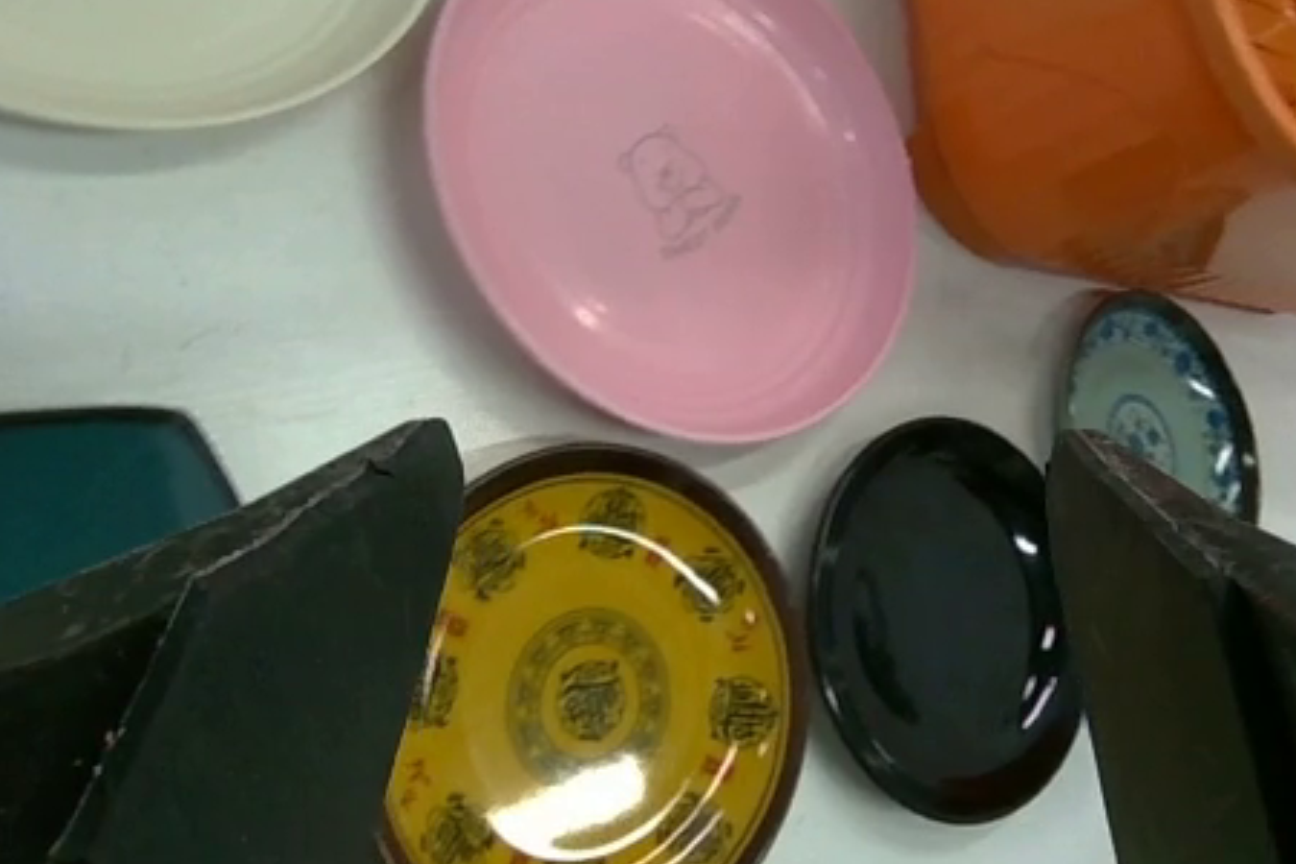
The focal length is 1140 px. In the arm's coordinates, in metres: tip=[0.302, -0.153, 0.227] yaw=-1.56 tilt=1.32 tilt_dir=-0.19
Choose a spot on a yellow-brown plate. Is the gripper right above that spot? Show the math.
Yellow-brown plate: pixel (600, 747)
Spot straight below the gripper: (294, 604)
Error right in the image ≈ 0.096 m
Error up in the image ≈ -0.034 m
Image right, in the arm's axes = (cos(yaw), sin(yaw)) = (cos(-1.56), sin(-1.56)) = (0.011, -1.000)
Image up, in the arm's axes = (-sin(yaw), cos(yaw)) = (1.000, 0.011)
Move = error right × image right + error up × image up = 0.096 × (0.011, -1.000) + (-0.034) × (1.000, 0.011) = (-0.033, -0.096) m
Target = tip + move = (0.302, -0.153) + (-0.033, -0.096) = (0.269, -0.249) m
Length of the move = √((-0.033)² + (-0.096)²) = 0.102 m
Lined up (within 0.02 m)? 0.102 ≥ 0.02, so no
